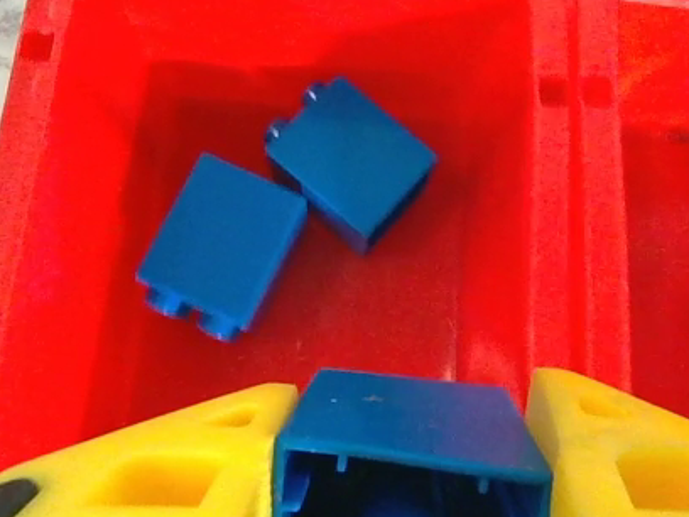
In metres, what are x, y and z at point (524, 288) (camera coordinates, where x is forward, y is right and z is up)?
(0.140, 0.039, -0.006)

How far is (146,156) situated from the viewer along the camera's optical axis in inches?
7.88

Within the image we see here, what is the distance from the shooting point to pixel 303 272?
0.21m

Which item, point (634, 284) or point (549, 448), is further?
point (634, 284)

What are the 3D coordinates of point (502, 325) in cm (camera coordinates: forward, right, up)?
(15.7, 3.8, -1.6)

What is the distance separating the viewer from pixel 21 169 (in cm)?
13.7

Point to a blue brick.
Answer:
[411,473]

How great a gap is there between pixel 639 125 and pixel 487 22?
0.09 m

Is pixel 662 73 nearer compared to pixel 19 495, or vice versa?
pixel 19 495

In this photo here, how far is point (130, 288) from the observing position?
0.20 m

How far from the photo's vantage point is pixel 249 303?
0.18 meters

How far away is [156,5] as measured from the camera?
0.541 feet

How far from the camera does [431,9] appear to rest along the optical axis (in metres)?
0.16

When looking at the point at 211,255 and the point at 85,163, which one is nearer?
the point at 85,163

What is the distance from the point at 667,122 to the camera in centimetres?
21.1

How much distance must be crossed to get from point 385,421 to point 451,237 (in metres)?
0.14

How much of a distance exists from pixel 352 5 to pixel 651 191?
124 millimetres

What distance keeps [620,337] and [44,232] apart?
0.396 feet
